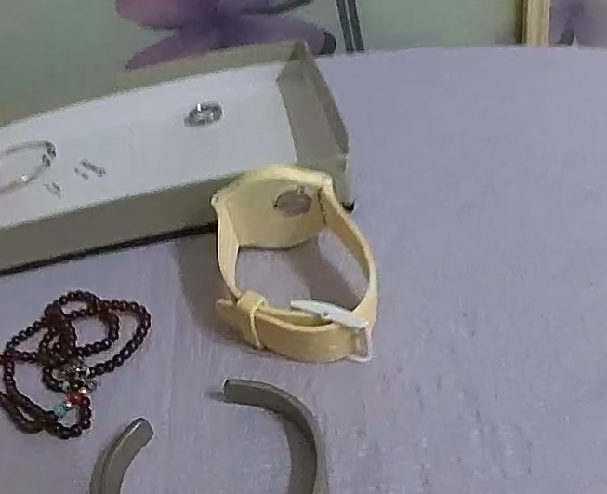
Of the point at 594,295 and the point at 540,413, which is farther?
the point at 594,295

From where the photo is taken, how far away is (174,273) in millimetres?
236

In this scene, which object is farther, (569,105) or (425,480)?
(569,105)

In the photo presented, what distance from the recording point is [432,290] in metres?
0.21

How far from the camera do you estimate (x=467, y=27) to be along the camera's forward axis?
0.76m

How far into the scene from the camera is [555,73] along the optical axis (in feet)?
1.28

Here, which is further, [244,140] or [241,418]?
[244,140]

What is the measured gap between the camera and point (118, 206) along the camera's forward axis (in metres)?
0.24

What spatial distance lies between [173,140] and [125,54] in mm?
461

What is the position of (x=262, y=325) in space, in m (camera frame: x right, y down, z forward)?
(-0.013, 0.025, 0.185)

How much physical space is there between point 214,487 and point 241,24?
68.3 cm

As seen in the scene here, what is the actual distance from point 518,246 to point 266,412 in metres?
0.13

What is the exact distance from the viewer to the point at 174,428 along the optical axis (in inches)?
6.80

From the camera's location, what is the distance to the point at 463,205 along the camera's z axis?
256 mm

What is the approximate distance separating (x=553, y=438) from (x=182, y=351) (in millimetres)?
130

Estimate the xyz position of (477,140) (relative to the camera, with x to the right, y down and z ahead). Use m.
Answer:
(0.096, -0.061, 0.306)

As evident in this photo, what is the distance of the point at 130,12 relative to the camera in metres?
0.69

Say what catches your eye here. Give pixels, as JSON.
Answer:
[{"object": "thin bangle", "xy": [5, 170]}]
